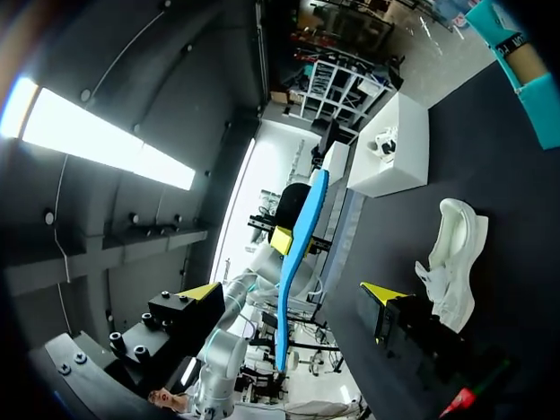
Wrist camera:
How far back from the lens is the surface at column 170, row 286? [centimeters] Roughly 405.5 centimeters from the viewpoint.
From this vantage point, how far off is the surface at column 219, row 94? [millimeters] The surface at column 219, row 94 sits about 3669 millimeters away.
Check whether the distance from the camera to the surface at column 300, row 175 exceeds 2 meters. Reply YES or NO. YES
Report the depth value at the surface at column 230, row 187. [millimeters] 4888 millimeters, roughly.
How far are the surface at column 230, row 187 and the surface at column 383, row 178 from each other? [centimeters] Somewhere around 468.9 centimeters.
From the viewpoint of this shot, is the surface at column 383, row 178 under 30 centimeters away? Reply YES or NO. NO
